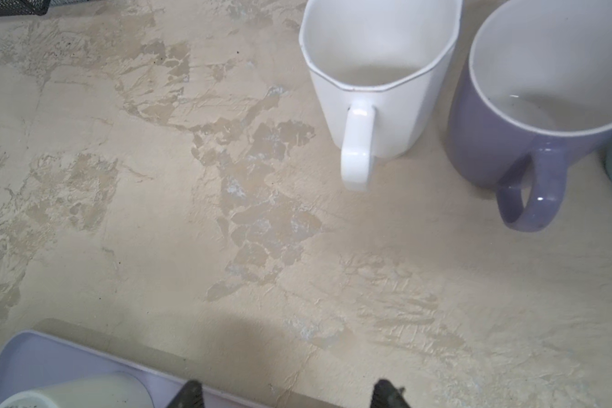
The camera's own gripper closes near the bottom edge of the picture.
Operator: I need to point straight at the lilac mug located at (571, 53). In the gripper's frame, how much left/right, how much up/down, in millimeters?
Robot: 181 to the right / 91 up
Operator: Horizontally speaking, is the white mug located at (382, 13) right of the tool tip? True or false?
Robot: true
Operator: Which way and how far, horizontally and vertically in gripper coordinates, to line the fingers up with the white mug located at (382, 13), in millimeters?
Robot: 64 to the right / 112 up
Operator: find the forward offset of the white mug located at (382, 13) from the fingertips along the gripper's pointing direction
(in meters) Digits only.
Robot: 0.175
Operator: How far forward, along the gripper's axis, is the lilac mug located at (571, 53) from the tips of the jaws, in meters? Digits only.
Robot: 0.156
